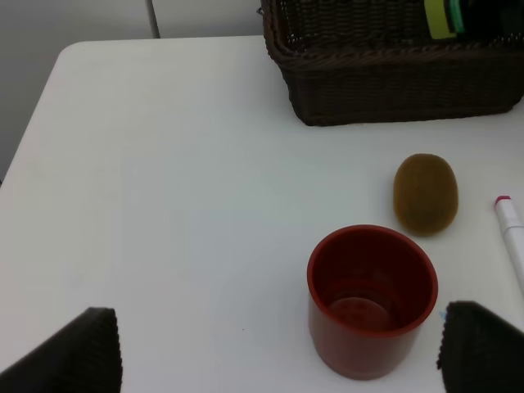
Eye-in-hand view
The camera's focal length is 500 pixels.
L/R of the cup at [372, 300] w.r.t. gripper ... Right
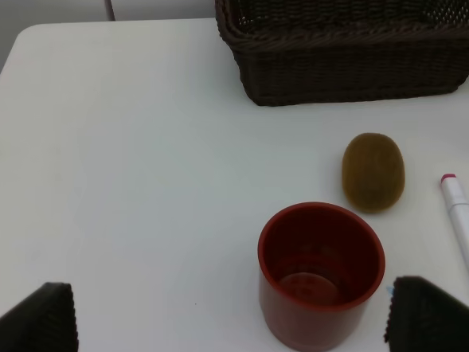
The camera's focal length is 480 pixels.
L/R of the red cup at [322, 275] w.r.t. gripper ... Right
